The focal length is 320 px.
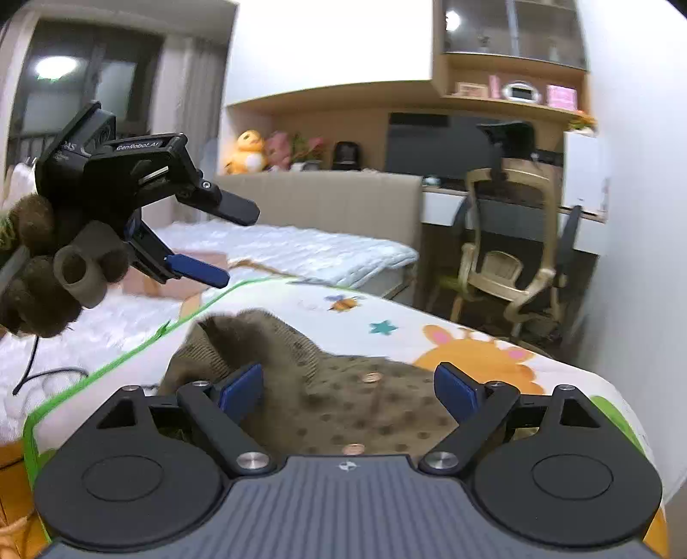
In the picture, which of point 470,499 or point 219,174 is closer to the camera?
point 470,499

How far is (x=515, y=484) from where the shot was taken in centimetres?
4.4

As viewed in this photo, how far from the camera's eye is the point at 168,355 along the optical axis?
34.2cm

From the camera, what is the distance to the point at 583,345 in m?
1.13

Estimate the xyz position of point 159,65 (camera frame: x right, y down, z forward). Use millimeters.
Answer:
(-1557, -1892, 1810)

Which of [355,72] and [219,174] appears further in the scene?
[219,174]

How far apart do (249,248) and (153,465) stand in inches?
42.58

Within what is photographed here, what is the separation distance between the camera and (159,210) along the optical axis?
7.423 ft

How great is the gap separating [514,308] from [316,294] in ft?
2.52

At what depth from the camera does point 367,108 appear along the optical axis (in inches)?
70.52

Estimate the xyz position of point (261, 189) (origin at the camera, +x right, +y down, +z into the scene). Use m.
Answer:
(-0.487, -0.591, 1.705)

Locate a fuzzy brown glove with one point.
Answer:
(47,275)

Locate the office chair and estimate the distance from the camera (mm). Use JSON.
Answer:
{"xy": [507, 266], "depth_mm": 1094}

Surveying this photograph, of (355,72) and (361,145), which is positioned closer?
(355,72)

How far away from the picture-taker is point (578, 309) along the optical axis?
1.28 m

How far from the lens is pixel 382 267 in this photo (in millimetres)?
1009

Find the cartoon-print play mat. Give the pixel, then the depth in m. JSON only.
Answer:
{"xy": [430, 317], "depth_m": 0.504}

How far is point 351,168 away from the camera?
1.88 meters

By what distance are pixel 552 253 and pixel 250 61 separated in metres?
2.01

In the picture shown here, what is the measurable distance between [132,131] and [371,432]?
111.40 inches
